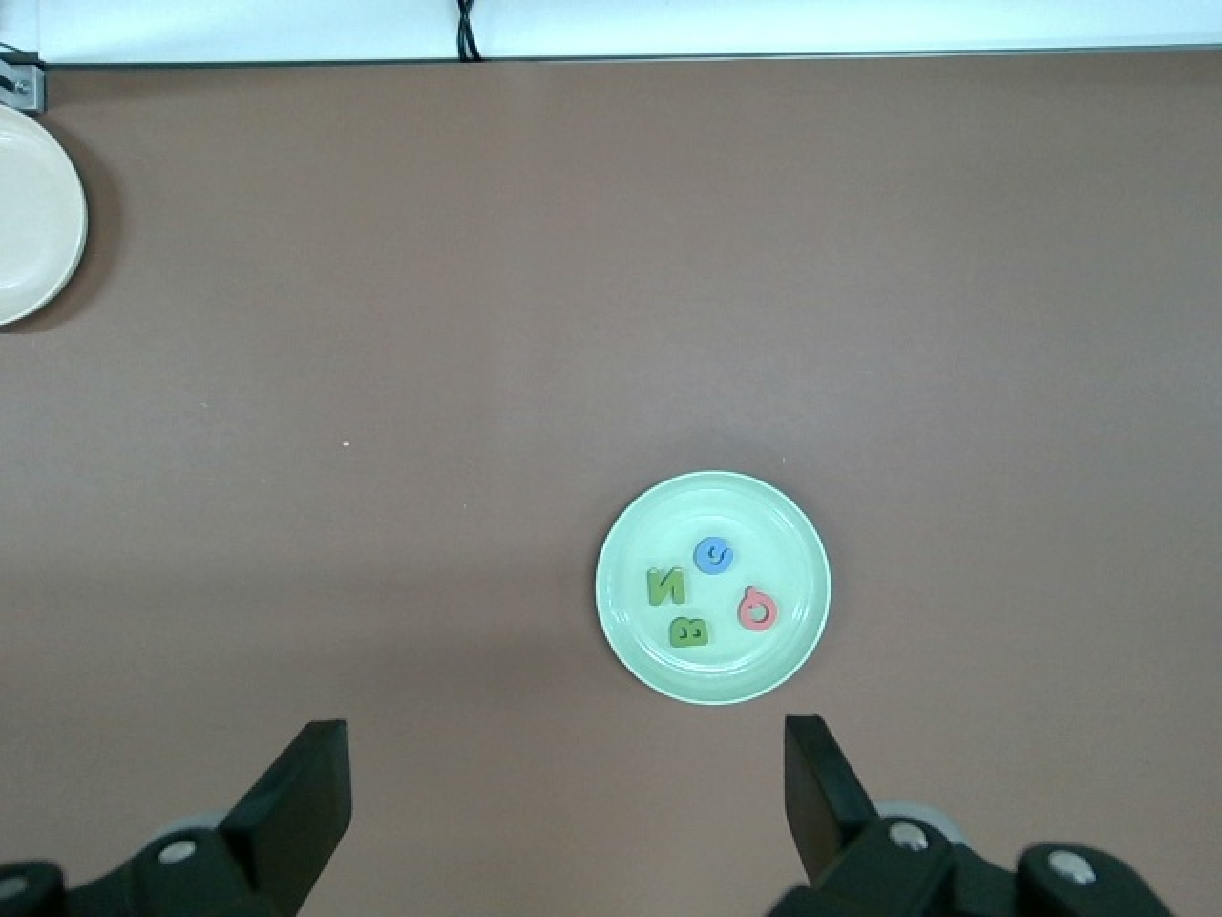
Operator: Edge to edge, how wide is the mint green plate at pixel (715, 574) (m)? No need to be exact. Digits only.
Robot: 0.20
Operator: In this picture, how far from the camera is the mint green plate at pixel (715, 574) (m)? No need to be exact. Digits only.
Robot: 0.65
